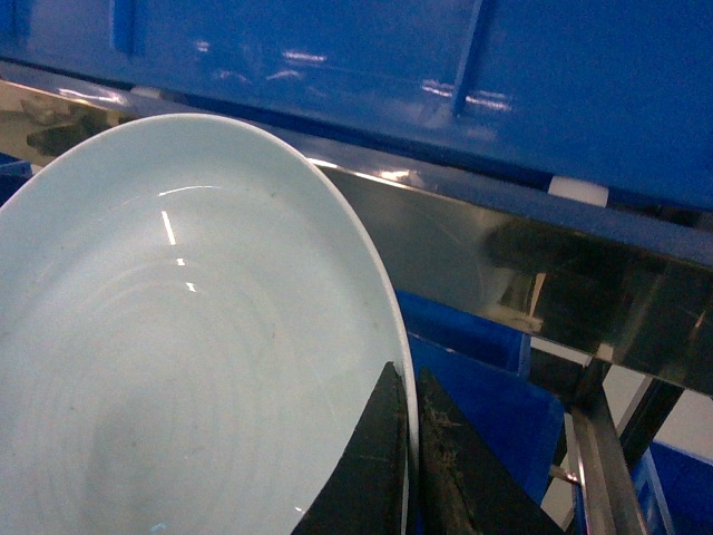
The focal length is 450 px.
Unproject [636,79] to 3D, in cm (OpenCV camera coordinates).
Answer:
(9.3, -6.7, 15.1)

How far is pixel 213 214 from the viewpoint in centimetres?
13.8

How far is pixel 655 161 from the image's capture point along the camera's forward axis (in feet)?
0.508

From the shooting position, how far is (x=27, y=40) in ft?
0.920

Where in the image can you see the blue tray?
(490, 412)

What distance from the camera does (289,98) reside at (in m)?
0.196

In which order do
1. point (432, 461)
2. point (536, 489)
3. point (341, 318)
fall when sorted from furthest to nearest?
point (536, 489) > point (341, 318) > point (432, 461)

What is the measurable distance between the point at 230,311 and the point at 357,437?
6.9 centimetres

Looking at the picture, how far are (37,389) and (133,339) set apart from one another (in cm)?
3.7

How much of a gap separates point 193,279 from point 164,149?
0.041 m

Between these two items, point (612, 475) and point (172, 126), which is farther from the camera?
point (612, 475)

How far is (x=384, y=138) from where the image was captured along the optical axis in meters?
0.176

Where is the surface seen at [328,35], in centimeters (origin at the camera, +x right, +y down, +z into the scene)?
(-1.5, -10.6, 19.4)

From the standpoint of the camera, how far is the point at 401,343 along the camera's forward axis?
0.303ft

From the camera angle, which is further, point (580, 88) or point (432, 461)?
point (580, 88)

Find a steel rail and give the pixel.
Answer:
[524, 256]

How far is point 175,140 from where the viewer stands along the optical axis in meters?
0.133

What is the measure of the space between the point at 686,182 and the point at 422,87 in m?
0.102

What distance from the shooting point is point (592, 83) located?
0.156 meters
